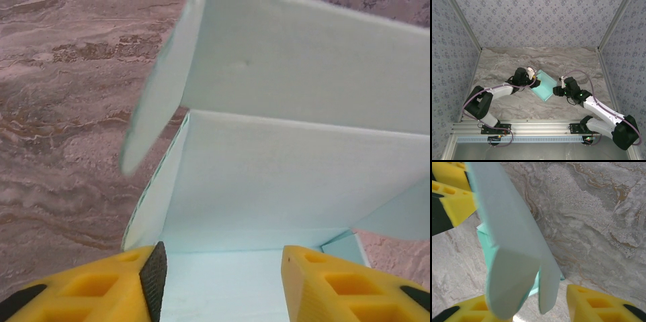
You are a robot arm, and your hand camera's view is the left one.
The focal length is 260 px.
In the left-right direction, how far is the paper box at x=289, y=195 from the fingers (cm)? Count right as positive. +3.6
how far ahead along the gripper direction is the paper box at x=289, y=195
Report lengths in cm. 5.0
